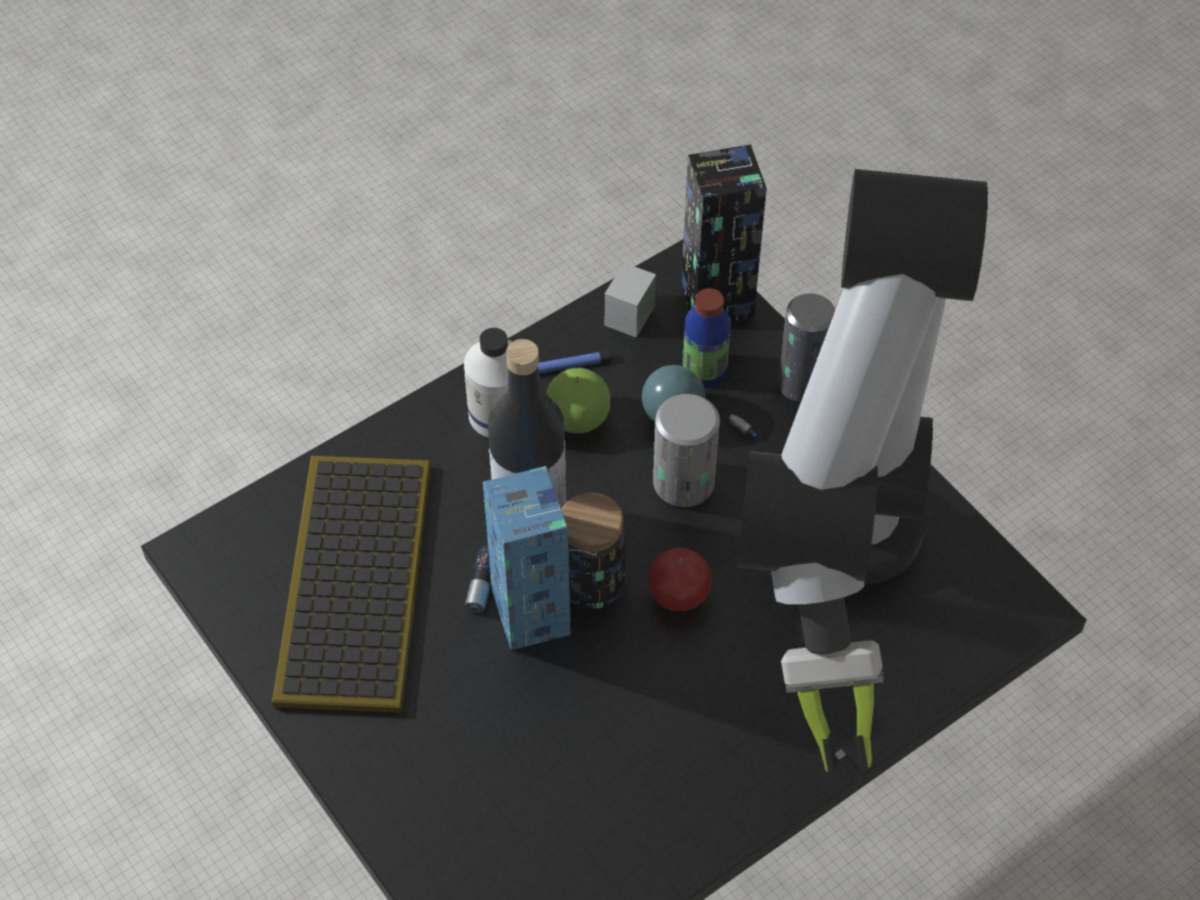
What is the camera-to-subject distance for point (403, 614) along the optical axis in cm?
209.5

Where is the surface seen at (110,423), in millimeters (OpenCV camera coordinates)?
(-788, -43, 3281)

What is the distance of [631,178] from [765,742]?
1742mm

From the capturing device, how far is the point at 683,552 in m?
2.087

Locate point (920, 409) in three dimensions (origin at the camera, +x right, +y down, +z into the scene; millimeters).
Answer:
(307, -39, 1952)

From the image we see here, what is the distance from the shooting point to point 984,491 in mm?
3205

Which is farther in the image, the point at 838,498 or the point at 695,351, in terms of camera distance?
the point at 695,351

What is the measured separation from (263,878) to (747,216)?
1.235 metres

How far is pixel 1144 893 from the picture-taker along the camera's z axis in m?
2.820

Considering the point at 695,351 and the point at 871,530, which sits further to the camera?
the point at 695,351

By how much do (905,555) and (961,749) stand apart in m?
0.918

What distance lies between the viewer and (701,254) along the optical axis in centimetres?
222.4

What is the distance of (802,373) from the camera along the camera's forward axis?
221.9cm

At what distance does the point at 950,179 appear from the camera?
5.756ft

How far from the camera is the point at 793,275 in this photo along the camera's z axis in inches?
136.16

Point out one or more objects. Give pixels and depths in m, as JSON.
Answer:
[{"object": "marker", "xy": [575, 362], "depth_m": 2.286}, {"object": "battery", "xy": [479, 582], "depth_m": 2.108}]

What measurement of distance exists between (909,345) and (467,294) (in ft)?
5.749
